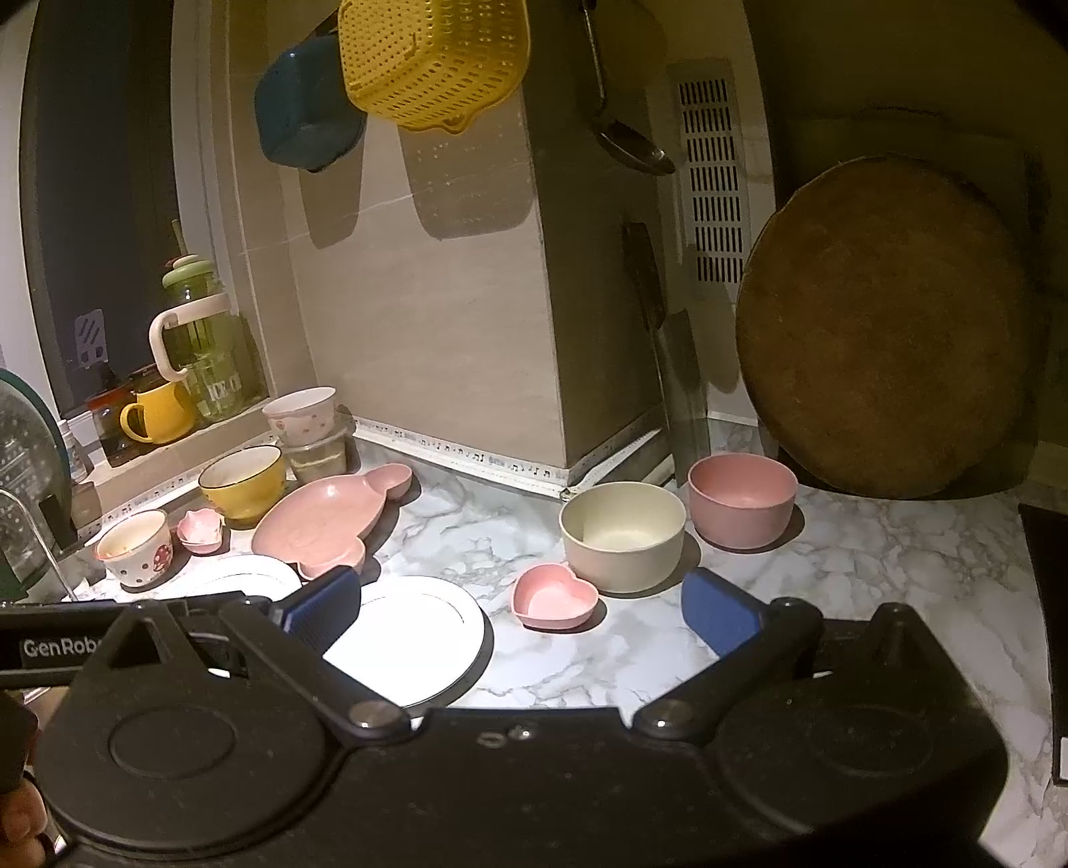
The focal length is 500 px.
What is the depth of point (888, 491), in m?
0.474
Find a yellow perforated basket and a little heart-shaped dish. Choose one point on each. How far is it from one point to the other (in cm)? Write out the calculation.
Yellow perforated basket: pixel (424, 65), depth ≈ 29.6 cm
Little heart-shaped dish: pixel (551, 598), depth ≈ 42.8 cm
Gap in the image plane ≈ 44.3 cm
Depth gap = 42.8 − 29.6 = 13.2 cm
Distance = √(gap in the image plane² + depth gap²) = √(44.3² + 13.2²) = 46.2 cm
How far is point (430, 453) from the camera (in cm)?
61.9
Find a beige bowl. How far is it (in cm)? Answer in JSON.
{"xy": [621, 529], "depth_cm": 49.2}
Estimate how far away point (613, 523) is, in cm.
49.2
